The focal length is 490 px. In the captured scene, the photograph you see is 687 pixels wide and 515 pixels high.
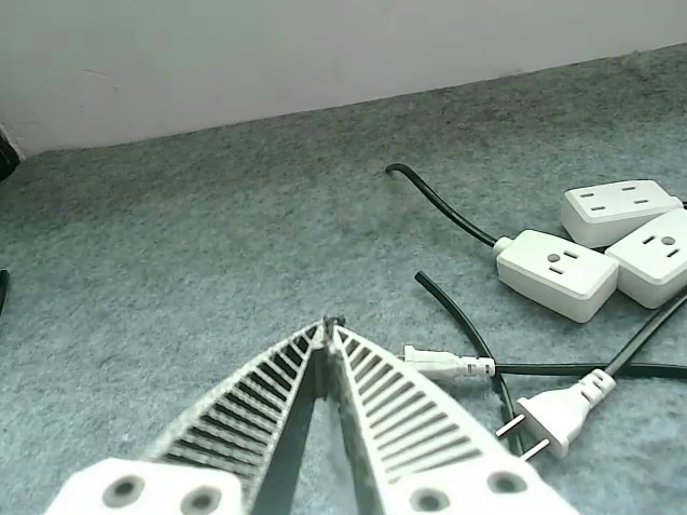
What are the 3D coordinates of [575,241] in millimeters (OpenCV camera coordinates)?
(120, -8, 253)

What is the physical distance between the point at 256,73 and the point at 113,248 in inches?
7.84

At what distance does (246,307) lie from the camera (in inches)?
11.35

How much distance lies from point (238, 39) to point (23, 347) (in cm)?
29.3

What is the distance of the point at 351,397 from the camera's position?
0.344 ft

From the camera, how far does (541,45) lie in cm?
39.6

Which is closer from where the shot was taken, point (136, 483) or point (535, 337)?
point (136, 483)

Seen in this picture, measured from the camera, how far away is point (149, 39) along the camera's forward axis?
43.2cm

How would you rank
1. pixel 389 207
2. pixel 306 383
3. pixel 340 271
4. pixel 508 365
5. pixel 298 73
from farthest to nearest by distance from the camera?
pixel 298 73
pixel 389 207
pixel 340 271
pixel 508 365
pixel 306 383

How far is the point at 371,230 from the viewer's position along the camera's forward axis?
31.0cm

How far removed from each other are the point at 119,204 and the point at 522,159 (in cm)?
32.7

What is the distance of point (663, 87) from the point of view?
1.131 feet

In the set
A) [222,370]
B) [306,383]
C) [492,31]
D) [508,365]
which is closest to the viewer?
[306,383]

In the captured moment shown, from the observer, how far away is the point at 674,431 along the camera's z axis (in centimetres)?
18.1

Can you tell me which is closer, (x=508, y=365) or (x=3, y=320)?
(x=508, y=365)

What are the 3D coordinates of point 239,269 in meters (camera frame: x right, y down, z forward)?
(-0.067, 0.008, 0.315)

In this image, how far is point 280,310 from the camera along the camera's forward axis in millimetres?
279

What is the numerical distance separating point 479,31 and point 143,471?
0.409 m

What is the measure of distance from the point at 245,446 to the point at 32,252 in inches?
15.29

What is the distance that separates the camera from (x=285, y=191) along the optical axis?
36.9 cm

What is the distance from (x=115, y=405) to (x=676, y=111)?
388 mm

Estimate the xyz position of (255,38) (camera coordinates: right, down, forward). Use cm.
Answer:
(-7.6, -18.8, 42.0)
